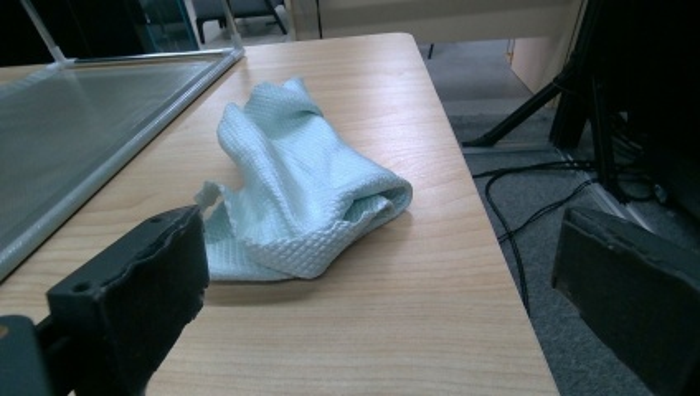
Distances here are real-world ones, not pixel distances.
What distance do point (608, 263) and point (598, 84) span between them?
4.575 ft

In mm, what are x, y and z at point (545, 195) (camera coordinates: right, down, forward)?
(652, -7, 1186)

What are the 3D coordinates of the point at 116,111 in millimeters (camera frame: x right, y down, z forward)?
(-229, -85, 351)

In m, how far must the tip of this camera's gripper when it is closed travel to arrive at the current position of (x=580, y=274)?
0.055

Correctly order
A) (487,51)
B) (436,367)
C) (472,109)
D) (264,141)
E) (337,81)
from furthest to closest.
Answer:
(487,51) > (472,109) > (337,81) > (264,141) > (436,367)

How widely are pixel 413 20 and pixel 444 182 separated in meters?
1.459

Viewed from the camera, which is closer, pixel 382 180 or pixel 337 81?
pixel 382 180

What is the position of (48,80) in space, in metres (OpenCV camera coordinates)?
(-0.390, -0.153, 0.462)

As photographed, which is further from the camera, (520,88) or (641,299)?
(520,88)

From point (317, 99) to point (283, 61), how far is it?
138mm

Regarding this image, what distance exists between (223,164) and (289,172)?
0.078 metres

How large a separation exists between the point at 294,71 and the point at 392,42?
14.4 cm

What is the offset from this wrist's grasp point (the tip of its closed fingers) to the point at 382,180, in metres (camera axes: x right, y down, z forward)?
(0.008, -0.015, 0.066)

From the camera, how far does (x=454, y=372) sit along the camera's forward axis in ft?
0.412

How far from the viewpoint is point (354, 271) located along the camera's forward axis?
0.544 feet

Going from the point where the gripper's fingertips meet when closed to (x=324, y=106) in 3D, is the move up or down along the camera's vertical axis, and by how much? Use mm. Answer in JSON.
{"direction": "up", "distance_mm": 87}

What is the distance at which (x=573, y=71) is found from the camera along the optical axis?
3.942ft

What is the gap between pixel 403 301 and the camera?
0.151 metres

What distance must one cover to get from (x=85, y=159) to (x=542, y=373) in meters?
0.324

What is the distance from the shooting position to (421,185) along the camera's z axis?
21.3cm

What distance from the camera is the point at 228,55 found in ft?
1.479

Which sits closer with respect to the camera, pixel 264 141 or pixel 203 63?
pixel 264 141

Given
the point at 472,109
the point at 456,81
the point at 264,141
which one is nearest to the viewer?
the point at 264,141

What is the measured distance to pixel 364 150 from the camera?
0.820 ft

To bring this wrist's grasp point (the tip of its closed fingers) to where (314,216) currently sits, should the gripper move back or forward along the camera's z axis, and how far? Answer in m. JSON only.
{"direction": "forward", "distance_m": 0.060}

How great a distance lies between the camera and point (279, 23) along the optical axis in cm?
332.2

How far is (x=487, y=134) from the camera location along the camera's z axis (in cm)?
141.8
